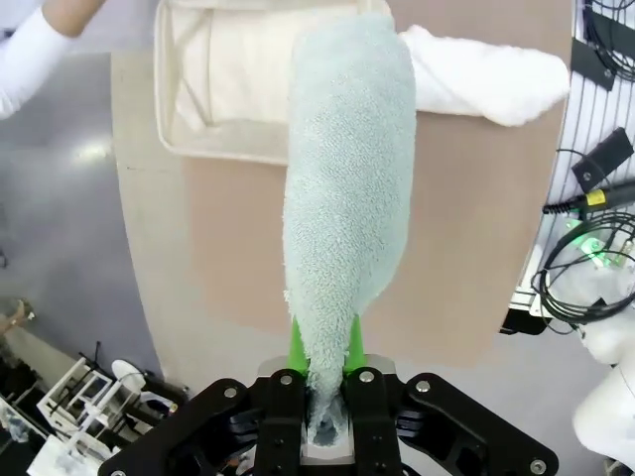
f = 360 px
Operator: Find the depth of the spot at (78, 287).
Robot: 231 cm
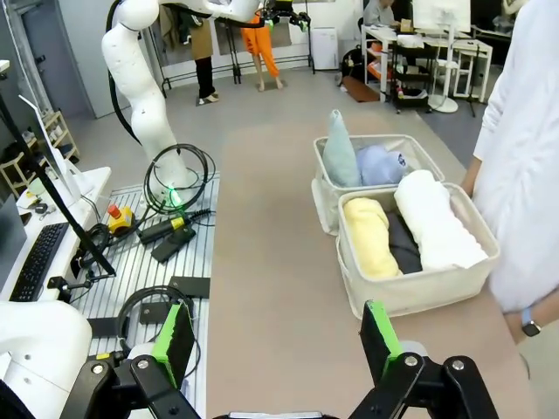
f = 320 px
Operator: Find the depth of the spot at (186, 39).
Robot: 309 cm
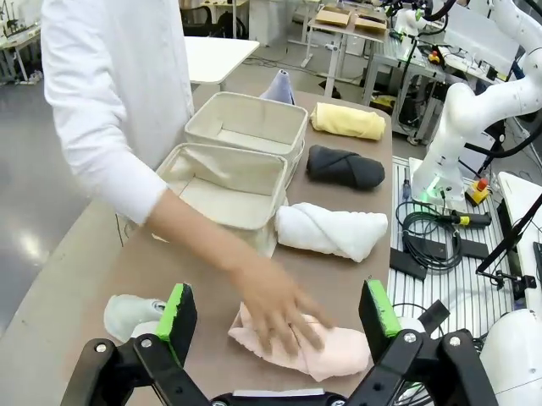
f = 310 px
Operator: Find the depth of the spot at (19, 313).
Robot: 129 cm
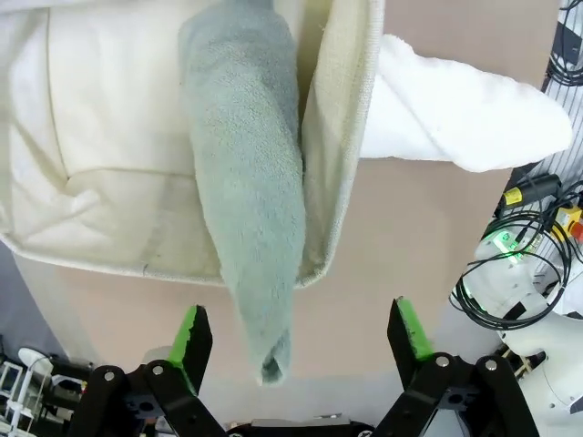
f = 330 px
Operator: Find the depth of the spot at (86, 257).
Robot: 23 cm
